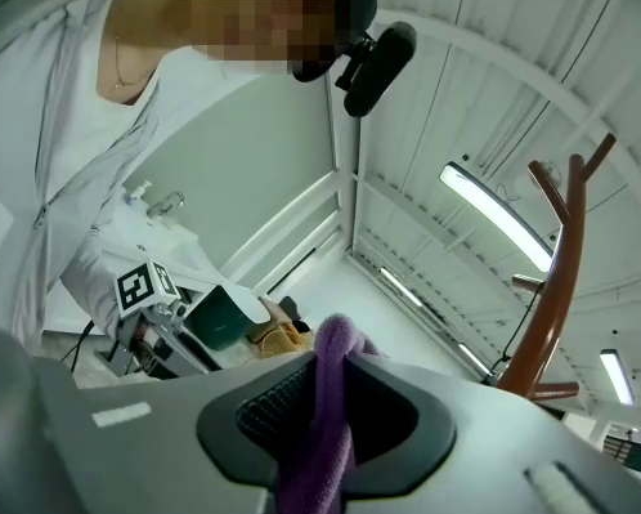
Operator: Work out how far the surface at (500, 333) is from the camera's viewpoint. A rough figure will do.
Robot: 2.45 meters.
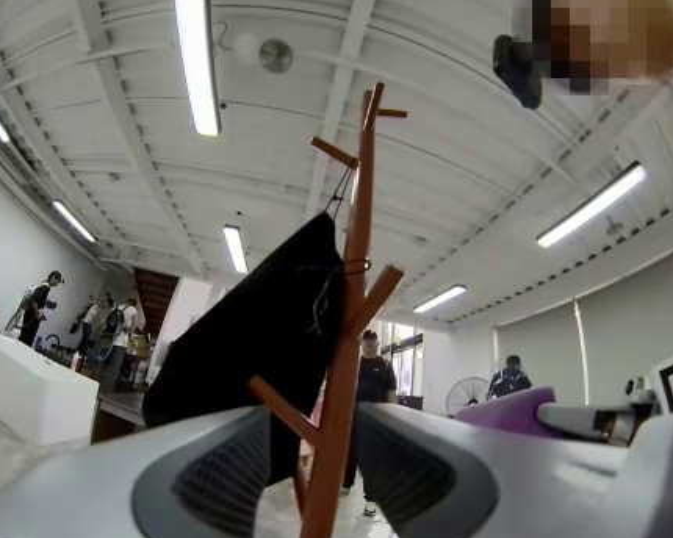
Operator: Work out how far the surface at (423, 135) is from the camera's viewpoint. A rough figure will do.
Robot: 1.68 meters.
